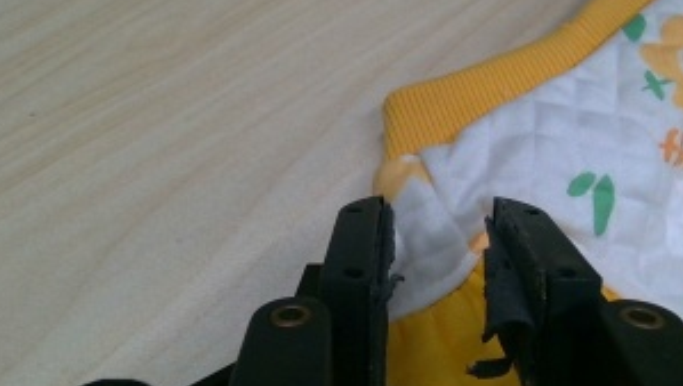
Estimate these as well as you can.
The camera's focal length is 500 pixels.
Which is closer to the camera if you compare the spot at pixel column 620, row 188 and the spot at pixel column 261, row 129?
The spot at pixel column 620, row 188
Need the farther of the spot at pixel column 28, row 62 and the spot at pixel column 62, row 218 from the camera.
The spot at pixel column 28, row 62
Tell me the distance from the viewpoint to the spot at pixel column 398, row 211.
About 104 millimeters
